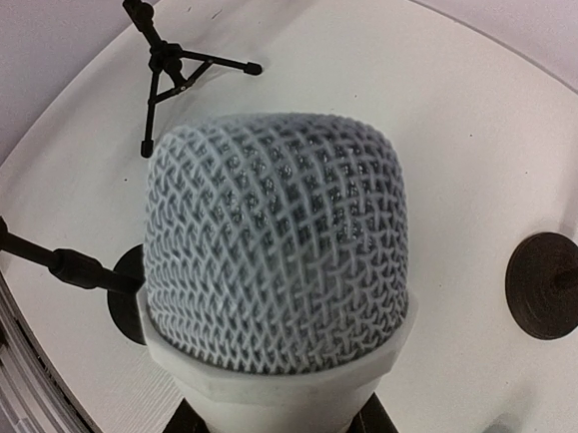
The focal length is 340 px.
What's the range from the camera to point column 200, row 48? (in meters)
about 0.450m
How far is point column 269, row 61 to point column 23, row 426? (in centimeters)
about 57.5cm
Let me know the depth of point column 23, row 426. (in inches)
about 11.0in
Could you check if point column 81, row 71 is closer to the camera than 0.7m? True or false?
true
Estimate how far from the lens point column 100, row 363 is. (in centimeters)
about 31.4cm
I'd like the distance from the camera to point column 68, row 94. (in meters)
about 0.469m
